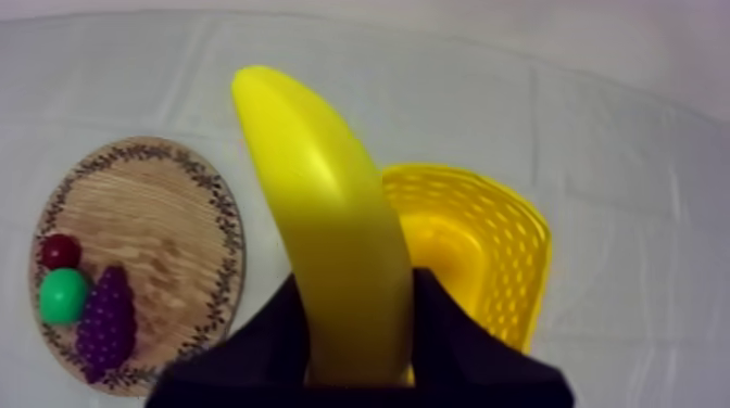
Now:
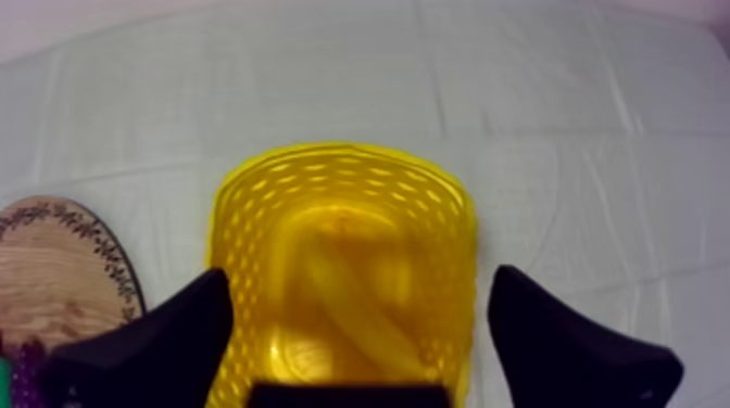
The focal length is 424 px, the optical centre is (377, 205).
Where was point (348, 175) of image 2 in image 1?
[458, 196]
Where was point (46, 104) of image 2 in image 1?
[181, 58]
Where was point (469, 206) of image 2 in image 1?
[549, 243]
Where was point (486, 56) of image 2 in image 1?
[576, 127]
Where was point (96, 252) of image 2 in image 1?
[210, 203]
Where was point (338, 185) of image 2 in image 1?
[446, 202]
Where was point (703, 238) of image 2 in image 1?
[715, 321]
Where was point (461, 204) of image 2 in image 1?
[542, 239]
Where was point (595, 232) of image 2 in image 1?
[630, 293]
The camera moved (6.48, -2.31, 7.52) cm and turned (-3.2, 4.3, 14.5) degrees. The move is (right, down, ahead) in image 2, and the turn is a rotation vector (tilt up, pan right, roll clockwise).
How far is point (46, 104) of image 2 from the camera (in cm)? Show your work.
Same point in image 1: (181, 58)
Lens distortion: too large to triangulate
Depth: about 39.4 cm
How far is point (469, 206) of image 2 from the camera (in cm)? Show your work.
Same point in image 1: (549, 243)
Lens distortion: too large to triangulate
Depth: about 29.4 cm
